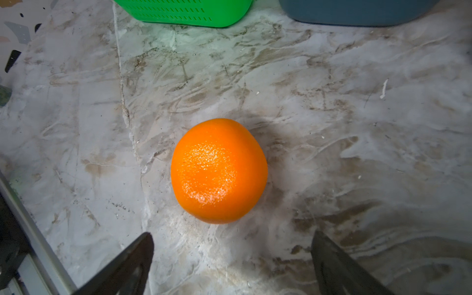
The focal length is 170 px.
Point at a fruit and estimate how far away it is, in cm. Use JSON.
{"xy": [218, 167], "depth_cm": 11.5}
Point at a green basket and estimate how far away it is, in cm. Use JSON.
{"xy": [217, 13], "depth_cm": 18.5}
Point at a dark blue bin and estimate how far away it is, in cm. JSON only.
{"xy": [345, 12], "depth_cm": 15.4}
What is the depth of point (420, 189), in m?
0.122
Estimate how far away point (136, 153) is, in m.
0.201
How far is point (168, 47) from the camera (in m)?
0.231
